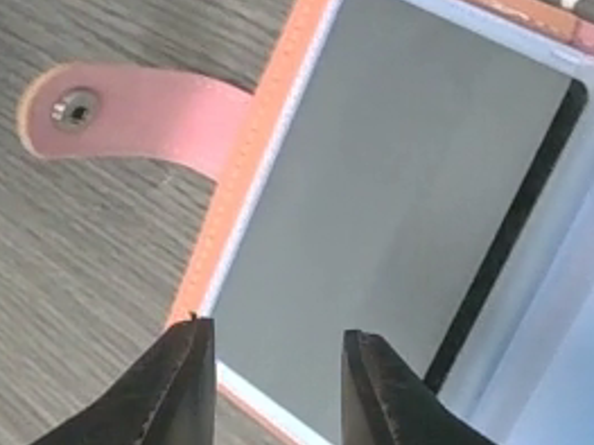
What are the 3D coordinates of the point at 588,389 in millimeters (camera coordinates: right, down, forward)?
(51, 29, 171)

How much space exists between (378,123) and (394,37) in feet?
0.056

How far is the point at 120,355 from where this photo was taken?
0.794 ft

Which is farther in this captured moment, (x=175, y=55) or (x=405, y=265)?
(x=175, y=55)

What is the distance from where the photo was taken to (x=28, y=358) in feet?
0.856

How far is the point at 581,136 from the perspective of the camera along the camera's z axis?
172 millimetres

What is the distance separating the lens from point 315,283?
0.663ft

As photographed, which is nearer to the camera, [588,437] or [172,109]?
[588,437]

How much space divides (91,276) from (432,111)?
10.4 centimetres

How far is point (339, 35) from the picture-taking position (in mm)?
200

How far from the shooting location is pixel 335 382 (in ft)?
0.650

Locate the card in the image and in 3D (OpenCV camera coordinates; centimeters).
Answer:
(387, 181), at (1.8, -0.8, 19.3)

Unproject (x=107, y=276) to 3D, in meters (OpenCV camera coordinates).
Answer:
(-0.048, 0.014, 0.244)

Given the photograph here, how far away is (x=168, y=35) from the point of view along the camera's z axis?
233mm

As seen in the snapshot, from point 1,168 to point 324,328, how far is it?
0.114m

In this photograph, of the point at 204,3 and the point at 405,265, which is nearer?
the point at 405,265

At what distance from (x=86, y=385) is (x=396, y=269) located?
3.88 inches

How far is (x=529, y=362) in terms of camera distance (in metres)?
0.177
